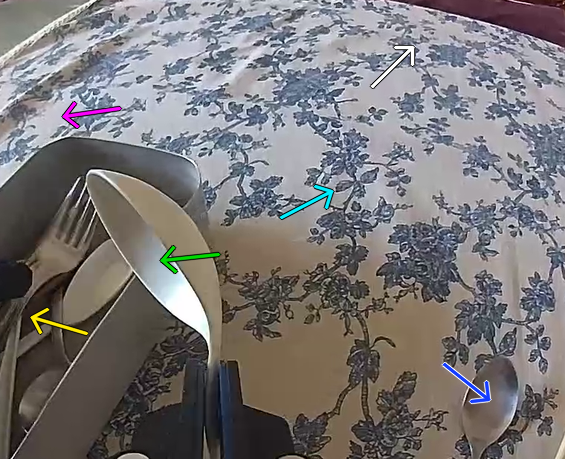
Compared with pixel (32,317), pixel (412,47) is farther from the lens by twenty-five centimetres.
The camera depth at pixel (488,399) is twenty-one centimetres.
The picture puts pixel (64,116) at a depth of forty centimetres.
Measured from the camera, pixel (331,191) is thirty-one centimetres away.
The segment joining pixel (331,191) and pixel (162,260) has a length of nineteen centimetres.
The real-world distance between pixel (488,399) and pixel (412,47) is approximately forty centimetres.
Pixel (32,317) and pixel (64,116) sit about twenty-four centimetres from each other.
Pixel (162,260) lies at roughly fourteen centimetres from the camera.
